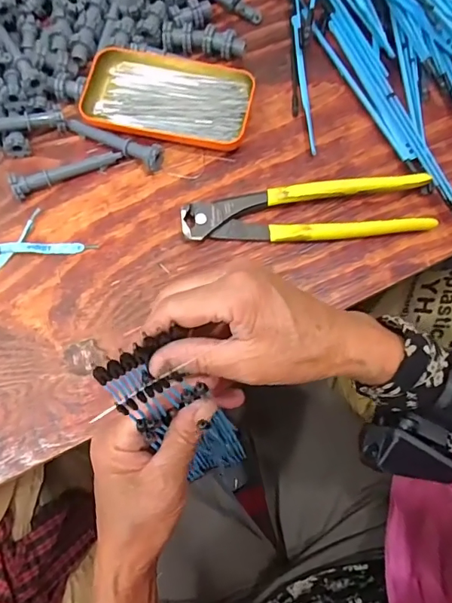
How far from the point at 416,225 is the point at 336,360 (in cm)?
16.7

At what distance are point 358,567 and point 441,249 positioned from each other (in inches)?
12.24

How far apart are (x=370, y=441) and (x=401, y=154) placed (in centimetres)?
24.6

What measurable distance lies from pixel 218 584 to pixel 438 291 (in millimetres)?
567

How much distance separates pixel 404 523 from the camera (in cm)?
45.6

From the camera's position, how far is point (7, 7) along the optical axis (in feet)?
1.405

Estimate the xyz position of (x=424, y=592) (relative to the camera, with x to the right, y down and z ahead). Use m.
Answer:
(0.164, 0.240, 0.384)

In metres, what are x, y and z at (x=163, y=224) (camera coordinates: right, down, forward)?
(-0.053, -0.065, 0.394)

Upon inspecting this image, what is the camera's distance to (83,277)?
0.382 m

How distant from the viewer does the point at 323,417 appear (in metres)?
0.538

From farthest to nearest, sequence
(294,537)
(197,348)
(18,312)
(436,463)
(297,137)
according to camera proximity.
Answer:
(294,537), (297,137), (18,312), (436,463), (197,348)

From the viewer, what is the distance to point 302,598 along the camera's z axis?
431mm

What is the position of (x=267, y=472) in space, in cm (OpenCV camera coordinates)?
(5.1, 21.2, 57.9)

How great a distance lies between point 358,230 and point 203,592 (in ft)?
1.336

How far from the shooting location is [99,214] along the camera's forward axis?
1.306 feet

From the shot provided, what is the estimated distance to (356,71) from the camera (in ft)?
1.360

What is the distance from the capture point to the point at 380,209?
396 mm

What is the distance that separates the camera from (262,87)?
43.4 cm

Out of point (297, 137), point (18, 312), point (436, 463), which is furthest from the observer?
point (297, 137)

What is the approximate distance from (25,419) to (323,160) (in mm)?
326

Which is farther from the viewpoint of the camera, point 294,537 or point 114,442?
point 294,537

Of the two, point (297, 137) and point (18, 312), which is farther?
point (297, 137)

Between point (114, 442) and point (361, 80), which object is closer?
point (114, 442)
